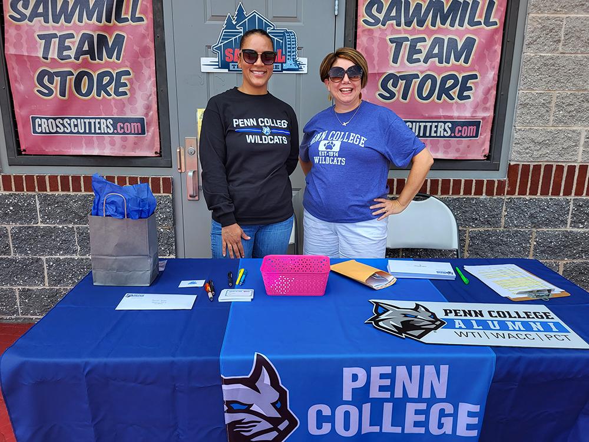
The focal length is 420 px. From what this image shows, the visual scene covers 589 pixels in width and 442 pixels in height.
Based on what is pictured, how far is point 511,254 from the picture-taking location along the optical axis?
298 cm

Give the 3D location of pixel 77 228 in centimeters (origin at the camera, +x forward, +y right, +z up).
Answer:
(298, -154, -5)

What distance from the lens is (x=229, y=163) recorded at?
6.84ft

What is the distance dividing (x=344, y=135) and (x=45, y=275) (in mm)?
2405

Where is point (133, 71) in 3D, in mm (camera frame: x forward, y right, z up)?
(2822, -1080, 1001)

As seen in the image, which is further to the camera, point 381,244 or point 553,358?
point 381,244

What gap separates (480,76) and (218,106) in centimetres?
183

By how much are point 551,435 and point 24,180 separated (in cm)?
327

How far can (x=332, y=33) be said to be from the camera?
276 centimetres

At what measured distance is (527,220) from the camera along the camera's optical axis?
292 centimetres

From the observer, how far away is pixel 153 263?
1.59 m

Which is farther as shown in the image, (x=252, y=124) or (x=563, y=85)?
(x=563, y=85)

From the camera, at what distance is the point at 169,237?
9.93 feet

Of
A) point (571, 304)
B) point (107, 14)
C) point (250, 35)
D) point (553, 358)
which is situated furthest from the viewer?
point (107, 14)

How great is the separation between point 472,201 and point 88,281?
95.4 inches

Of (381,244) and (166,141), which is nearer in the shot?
(381,244)

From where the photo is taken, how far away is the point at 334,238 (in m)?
2.20

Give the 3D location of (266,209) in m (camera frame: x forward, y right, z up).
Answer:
(2.13, -0.14, 0.06)

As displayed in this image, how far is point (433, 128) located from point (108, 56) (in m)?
2.24

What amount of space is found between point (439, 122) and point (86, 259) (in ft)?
8.74

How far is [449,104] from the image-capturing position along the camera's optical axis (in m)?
2.85

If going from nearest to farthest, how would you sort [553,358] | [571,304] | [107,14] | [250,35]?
[553,358] → [571,304] → [250,35] → [107,14]

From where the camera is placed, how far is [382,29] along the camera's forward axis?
2744 mm
